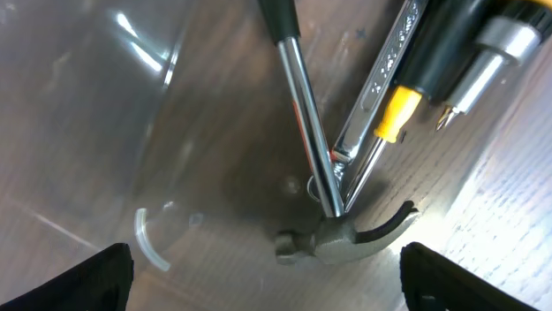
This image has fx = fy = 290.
Please report the distance between the lens and pixel x=265, y=64. Roughly is fine.
6 inches.
Need to know if pixel x=346, y=32 is further from the camera than pixel x=427, y=278. Yes or no?
Yes.
What distance is pixel x=103, y=134 from the camera at? Roughly is fine.
6 inches.
Which of the two, pixel x=21, y=165 or pixel x=396, y=261, is further from the camera?
Pixel x=21, y=165.
Looking at this photo, what's the depth of pixel x=132, y=202? Roughly is fine.
6 inches.
